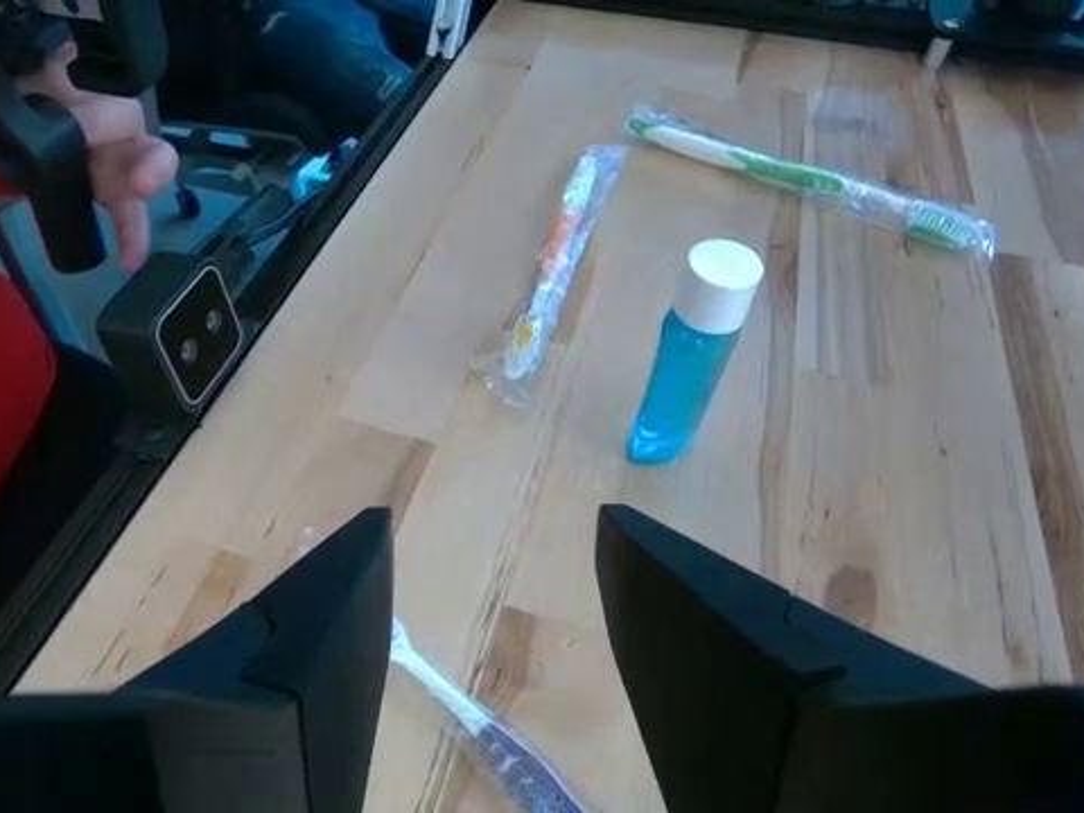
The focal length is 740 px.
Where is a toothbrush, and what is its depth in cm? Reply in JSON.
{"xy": [936, 224], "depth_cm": 36.1}
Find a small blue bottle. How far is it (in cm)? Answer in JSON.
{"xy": [710, 296], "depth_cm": 21.9}
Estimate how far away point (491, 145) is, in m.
0.428
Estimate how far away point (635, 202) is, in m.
0.390
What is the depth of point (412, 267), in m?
0.358
